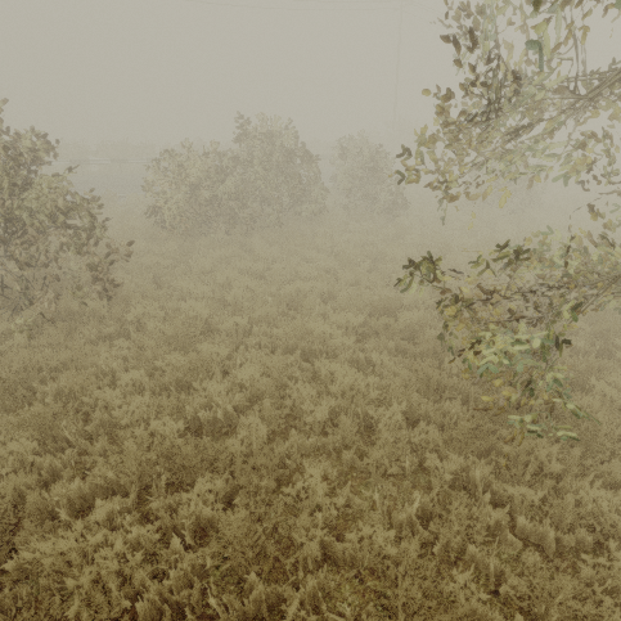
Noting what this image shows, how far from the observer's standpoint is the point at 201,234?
45.8 feet

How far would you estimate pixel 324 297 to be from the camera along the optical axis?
952 centimetres

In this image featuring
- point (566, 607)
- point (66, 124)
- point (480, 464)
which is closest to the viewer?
point (566, 607)

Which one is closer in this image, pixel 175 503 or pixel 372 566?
pixel 372 566

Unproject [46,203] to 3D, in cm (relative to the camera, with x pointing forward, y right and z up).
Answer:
(770, -453, 181)

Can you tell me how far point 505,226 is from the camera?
14.5m

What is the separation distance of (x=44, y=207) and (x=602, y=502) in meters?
9.50

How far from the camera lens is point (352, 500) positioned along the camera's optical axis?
4419 mm

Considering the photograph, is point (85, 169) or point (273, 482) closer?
point (273, 482)

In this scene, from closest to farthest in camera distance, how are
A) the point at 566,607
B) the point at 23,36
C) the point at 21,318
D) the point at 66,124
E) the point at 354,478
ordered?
the point at 566,607
the point at 354,478
the point at 21,318
the point at 66,124
the point at 23,36

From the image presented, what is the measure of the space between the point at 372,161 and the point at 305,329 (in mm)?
10303

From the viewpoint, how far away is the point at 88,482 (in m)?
4.56

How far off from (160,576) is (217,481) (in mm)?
976

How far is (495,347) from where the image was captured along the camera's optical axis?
11.4ft

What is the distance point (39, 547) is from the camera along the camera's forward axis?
11.9 ft

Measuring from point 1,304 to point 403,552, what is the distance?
895 centimetres

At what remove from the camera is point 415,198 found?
2055 centimetres

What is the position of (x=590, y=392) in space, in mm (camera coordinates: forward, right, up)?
(5601, 4079, -1195)

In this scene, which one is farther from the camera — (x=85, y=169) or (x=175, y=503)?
(x=85, y=169)

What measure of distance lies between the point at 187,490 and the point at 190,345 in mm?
3150

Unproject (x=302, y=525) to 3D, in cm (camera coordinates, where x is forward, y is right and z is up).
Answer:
(389, -7, -211)

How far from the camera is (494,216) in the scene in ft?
55.7

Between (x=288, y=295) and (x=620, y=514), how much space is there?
263 inches
